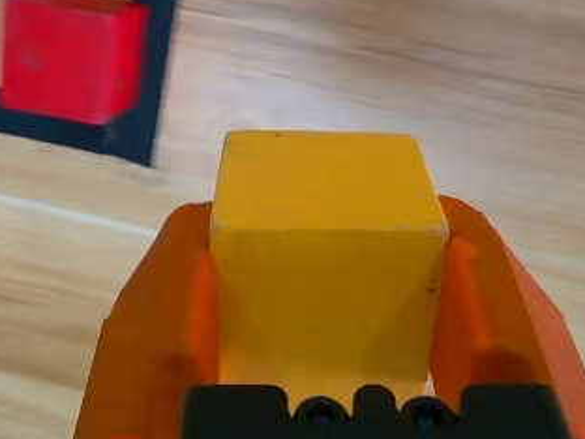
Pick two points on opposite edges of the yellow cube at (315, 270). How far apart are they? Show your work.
Physical span ≈ 3.9 cm
Edges: (218, 270), (441, 270)
Apparent span = 441 - 218 = 223 px
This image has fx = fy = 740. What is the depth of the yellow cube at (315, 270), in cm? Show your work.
Distance = focal length * physical span / apparent span = 740 * 3.9 / 223 = 12.9 cm
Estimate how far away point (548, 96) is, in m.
0.285
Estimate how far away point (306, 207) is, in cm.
12.9
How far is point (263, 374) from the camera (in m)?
0.140
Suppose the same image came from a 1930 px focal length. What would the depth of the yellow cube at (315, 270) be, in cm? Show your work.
Distance = focal length * physical span / apparent span = 1930 * 3.9 / 223 = 33.8 cm
